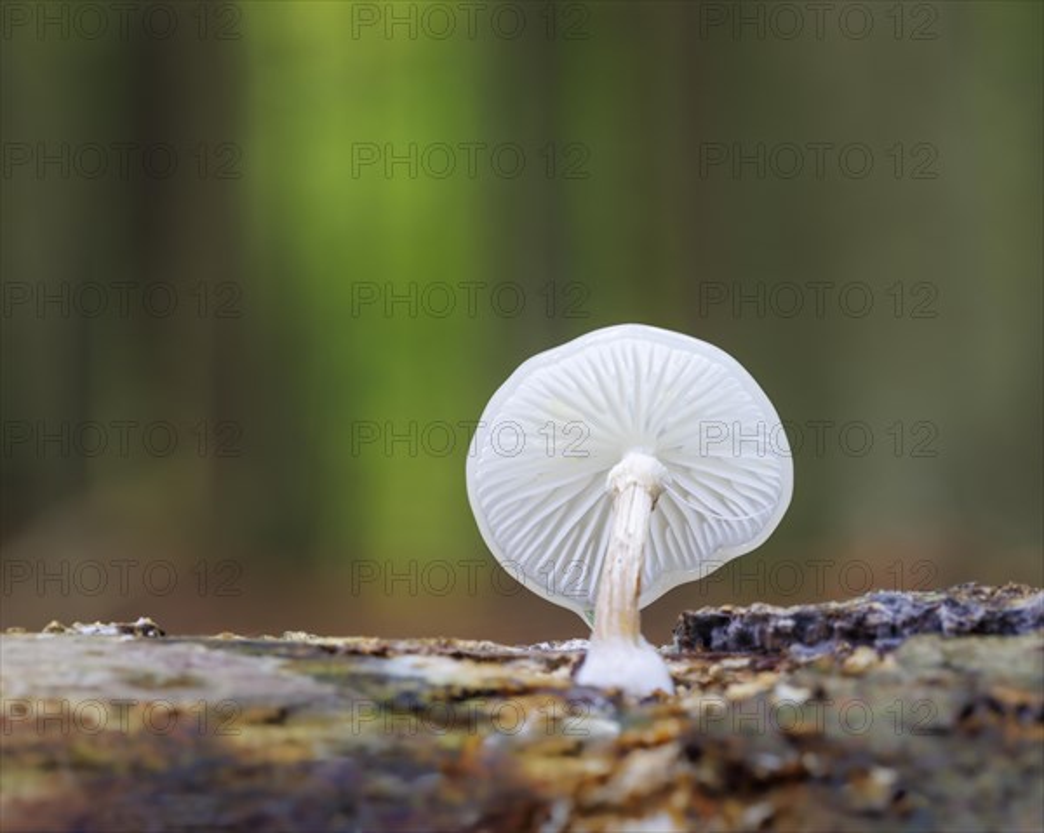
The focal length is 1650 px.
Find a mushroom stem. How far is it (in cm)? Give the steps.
Position in the image: (625, 586)
Endpoints: (620, 687), (635, 453)
Span in the image = √((635 − 620)² + (687 − 453)²) = 234 px
Physical span ≈ 2.6 cm
Depth = focal length × physical span ÷ span in the image = 1650 × 2.6 ÷ 234 = 18.3 cm
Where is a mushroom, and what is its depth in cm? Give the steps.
Position in the image: (625, 480)
Endpoints: (576, 679), (684, 338)
Span in the image = √((684 − 576)² + (679 − 338)²) = 358 px
Physical span ≈ 4.4 cm
Depth = focal length × physical span ÷ span in the image = 1650 × 4.4 ÷ 358 = 20.3 cm
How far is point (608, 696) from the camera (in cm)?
16.2
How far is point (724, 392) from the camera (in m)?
0.19
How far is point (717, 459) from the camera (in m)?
0.20
